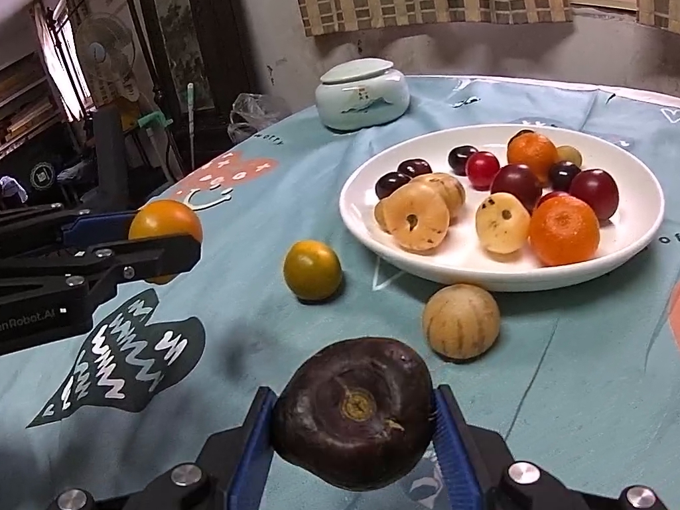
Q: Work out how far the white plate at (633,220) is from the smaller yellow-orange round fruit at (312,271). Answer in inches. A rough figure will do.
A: 9 in
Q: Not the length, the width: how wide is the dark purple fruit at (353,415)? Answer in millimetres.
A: 43 mm
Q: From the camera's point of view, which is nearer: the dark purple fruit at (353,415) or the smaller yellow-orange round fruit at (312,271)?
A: the dark purple fruit
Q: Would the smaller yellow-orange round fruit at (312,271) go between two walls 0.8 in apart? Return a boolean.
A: false
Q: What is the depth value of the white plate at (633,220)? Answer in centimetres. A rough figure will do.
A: 24 cm
